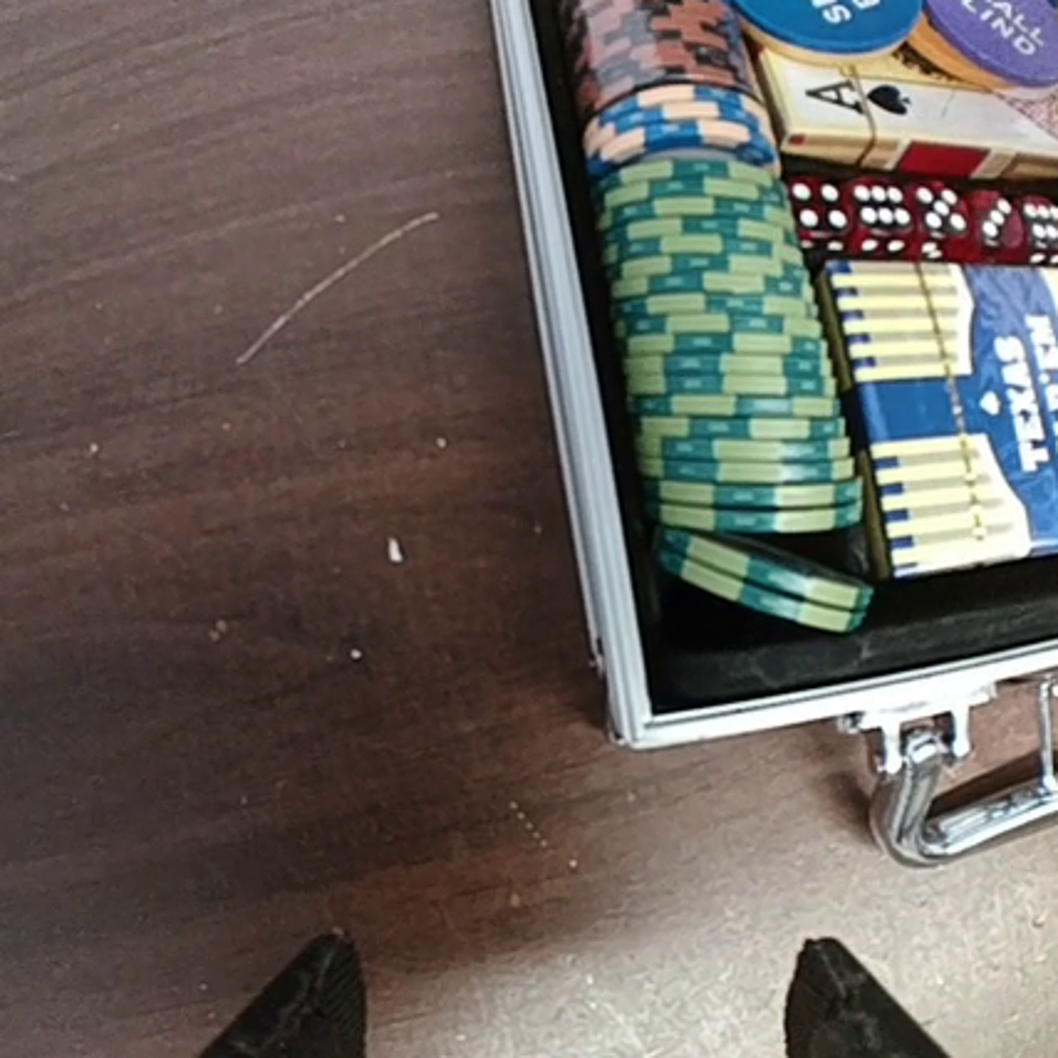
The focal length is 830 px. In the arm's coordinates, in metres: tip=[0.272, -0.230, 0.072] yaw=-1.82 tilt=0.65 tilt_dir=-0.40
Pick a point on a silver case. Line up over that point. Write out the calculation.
Silver case: at (556, 355)
Going straight down, the gripper lands at: (537, 892)
Offset right in the image ≈ 0.000 m
Offset up in the image ≈ 0.097 m
Image right, in the arm's axes = (cos(yaw), sin(yaw)) = (cos(-1.82), sin(-1.82)) = (-0.247, -0.969)
Image up, in the arm's axes = (-sin(yaw), cos(yaw)) = (0.969, -0.247)
Move = offset right × image right + offset up × image up = 0.000 × (-0.247, -0.969) + 0.097 × (0.969, -0.247) = (0.094, -0.024) m
Target = tip + move = (0.272, -0.230) + (0.094, -0.024) = (0.366, -0.254) m
Length of the move = √(0.094² + (-0.024)²) = 0.097 m
Lined up already (within 0.02 m)? 0.097 ≥ 0.02, so no
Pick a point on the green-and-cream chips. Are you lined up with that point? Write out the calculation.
Green-and-cream chips: at (724, 343)
Going straight down, the gripper lands at: (537, 892)
Offset right in the image ≈ 0.027 m
Offset up in the image ≈ 0.094 m
Image right, in the arm's axes = (cos(yaw), sin(yaw)) = (cos(-1.82), sin(-1.82)) = (-0.247, -0.969)
Image up, in the arm's axes = (-sin(yaw), cos(yaw)) = (0.969, -0.247)
Move = offset right × image right + offset up × image up = 0.027 × (-0.247, -0.969) + 0.094 × (0.969, -0.247) = (0.084, -0.049) m
Target = tip + move = (0.272, -0.230) + (0.084, -0.049) = (0.356, -0.279) m
Length of the move = √(0.084² + (-0.049)²) = 0.097 m
Lined up (within 0.02 m)? 0.097 ≥ 0.02, so no
